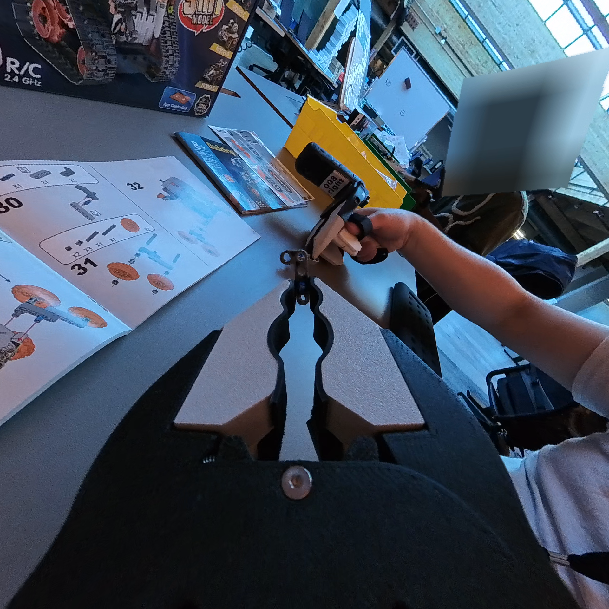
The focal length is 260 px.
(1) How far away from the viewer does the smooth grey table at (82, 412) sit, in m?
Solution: 0.120 m
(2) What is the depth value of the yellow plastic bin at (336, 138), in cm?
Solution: 50.8 cm
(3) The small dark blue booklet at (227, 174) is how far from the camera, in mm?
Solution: 324 mm
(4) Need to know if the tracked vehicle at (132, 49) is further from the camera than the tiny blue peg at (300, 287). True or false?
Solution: true
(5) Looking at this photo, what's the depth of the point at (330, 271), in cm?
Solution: 37.2 cm
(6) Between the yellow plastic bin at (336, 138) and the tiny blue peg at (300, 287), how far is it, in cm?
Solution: 49.3 cm
